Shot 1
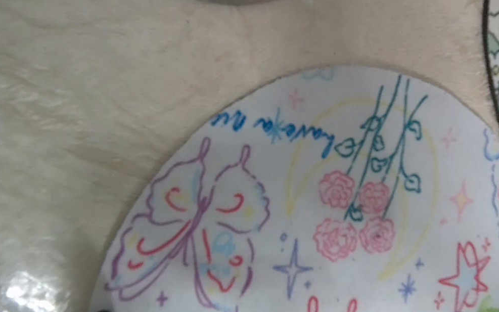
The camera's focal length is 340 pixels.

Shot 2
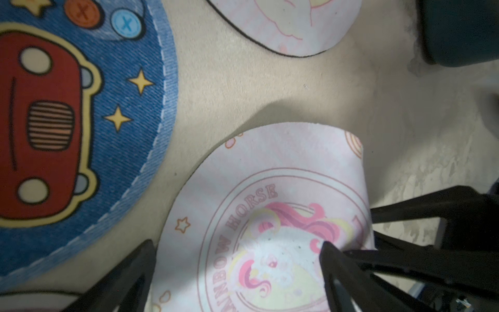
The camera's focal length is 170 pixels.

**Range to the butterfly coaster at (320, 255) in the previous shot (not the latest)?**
~11.0 centimetres.

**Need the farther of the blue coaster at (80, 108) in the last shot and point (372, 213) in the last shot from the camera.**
Point (372, 213) in the last shot.

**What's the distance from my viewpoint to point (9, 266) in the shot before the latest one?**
~9.8 centimetres.

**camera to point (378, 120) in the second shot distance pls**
~17.3 centimetres.

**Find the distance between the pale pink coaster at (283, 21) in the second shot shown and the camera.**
~12.1 centimetres.

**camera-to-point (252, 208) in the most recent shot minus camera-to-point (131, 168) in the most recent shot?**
~2.8 centimetres.

